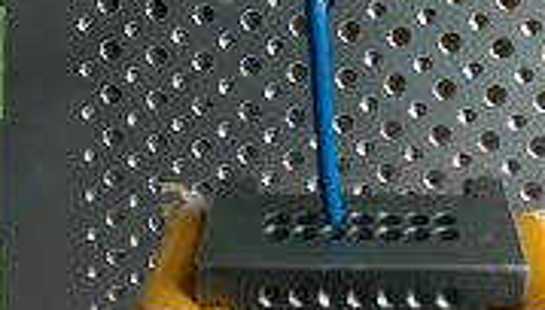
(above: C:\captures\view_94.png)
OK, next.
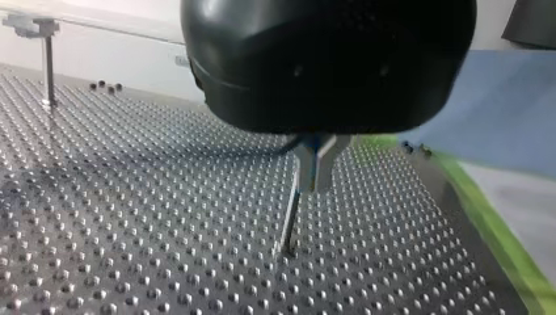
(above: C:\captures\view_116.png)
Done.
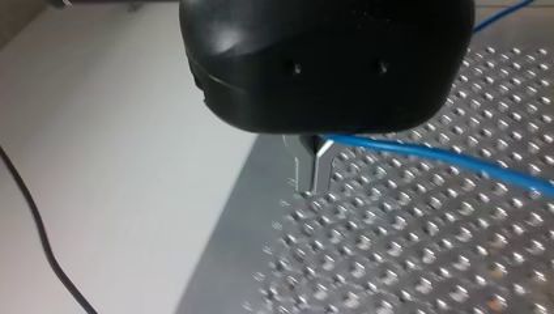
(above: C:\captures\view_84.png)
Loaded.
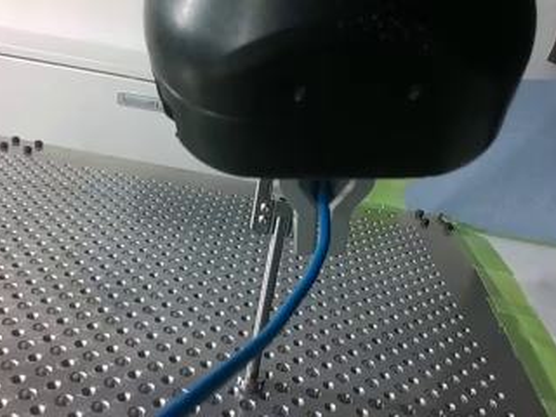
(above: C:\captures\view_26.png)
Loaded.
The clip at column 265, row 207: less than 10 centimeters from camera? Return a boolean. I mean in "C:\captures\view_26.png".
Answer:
False
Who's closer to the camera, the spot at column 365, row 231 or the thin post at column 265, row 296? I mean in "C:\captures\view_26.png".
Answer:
The thin post at column 265, row 296 is closer to the camera.
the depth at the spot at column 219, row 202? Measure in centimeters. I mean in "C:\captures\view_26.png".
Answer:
That's 60.8 centimeters.
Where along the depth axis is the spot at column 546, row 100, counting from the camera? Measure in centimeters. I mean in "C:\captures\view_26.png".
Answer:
The camera is 104.1 centimeters from the spot at column 546, row 100.
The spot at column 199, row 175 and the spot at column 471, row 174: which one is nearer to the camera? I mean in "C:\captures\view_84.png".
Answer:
The spot at column 471, row 174 is closest.
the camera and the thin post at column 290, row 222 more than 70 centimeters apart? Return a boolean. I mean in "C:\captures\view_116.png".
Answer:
False
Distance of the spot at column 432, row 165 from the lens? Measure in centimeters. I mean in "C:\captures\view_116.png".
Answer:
Approximately 60.3 centimeters.
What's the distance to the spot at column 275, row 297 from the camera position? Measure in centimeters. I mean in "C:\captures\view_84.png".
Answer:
Roughly 26.0 centimeters from the viewpoint.
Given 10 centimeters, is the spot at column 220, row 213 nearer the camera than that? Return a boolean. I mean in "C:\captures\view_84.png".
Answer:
False
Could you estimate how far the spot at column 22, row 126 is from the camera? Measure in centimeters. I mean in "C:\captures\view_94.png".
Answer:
Depth: 41.3 centimeters.
